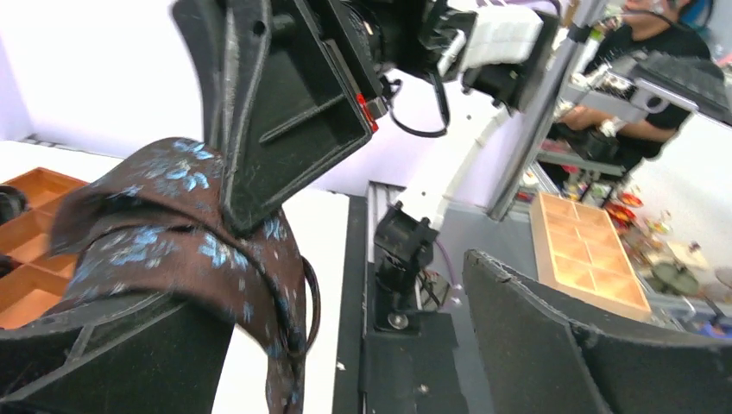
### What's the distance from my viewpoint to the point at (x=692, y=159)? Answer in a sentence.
From where the picture was taken, the point at (x=692, y=159) is about 85 in away.

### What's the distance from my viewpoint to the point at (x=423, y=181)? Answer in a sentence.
From where the picture was taken, the point at (x=423, y=181) is about 21 in away.

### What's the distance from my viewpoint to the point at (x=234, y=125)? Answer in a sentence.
From where the picture was taken, the point at (x=234, y=125) is about 5 in away.

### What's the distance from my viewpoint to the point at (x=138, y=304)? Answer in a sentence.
From where the picture was taken, the point at (x=138, y=304) is about 3 in away.

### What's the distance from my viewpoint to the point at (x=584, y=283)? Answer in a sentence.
From where the picture was taken, the point at (x=584, y=283) is about 27 in away.

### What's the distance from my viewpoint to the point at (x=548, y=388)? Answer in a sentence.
From where the picture was taken, the point at (x=548, y=388) is about 3 in away.

